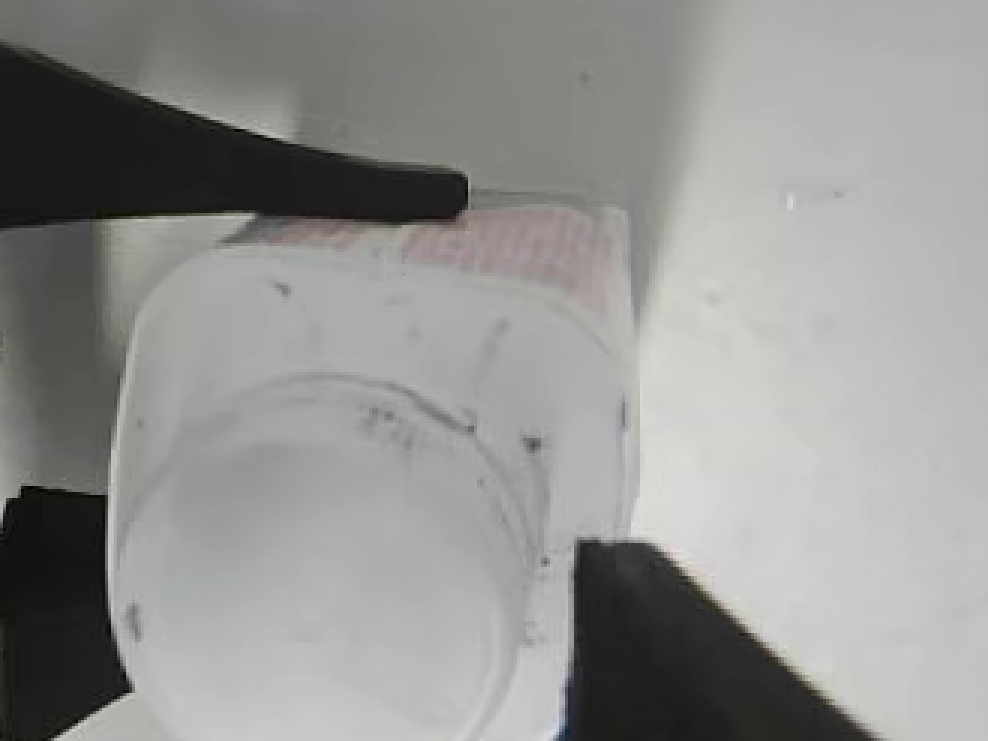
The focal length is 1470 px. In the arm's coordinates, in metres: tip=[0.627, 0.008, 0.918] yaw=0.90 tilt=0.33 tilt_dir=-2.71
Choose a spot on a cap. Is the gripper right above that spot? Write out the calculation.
Cap: at (319, 592)
Going straight down, the gripper lands at: (333, 559)
Gap right in the picture: about -0.001 m
Gap up in the picture: about -0.003 m
Picture right, in the arm's axes = (cos(yaw), sin(yaw)) = (cos(0.90), sin(0.90)) = (0.622, 0.783)
Picture up, in the arm's axes = (-sin(yaw), cos(yaw)) = (-0.783, 0.622)
Move = gap right * picture right + gap up * picture up = -0.001 * (0.622, 0.783) + (-0.003) * (-0.783, 0.622) = (0.002, -0.003) m
Goal = tip + move = (0.627, 0.008) + (0.002, -0.003) = (0.629, 0.005) m
Distance to move = sqrt(0.002^2 + (-0.003)^2) = 0.004 m
Lined up (within 0.02 m)? 0.004 < 0.02, so yes
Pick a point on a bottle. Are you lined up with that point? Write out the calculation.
Bottle: at (481, 295)
Going straight down, the gripper lands at: (333, 559)
Gap right in the picture: about 0.009 m
Gap up in the picture: about 0.020 m
Picture right, in the arm's axes = (cos(yaw), sin(yaw)) = (cos(0.90), sin(0.90)) = (0.622, 0.783)
Picture up, in the arm's axes = (-sin(yaw), cos(yaw)) = (-0.783, 0.622)
Move = gap right * picture right + gap up * picture up = 0.009 * (0.622, 0.783) + 0.020 * (-0.783, 0.622) = (-0.010, 0.019) m
Goal = tip + move = (0.627, 0.008) + (-0.010, 0.019) = (0.617, 0.027) m
Distance to move = sqrt((-0.010)^2 + 0.019^2) = 0.021 m
Lined up (within 0.02 m)? 0.021 >= 0.02, so no
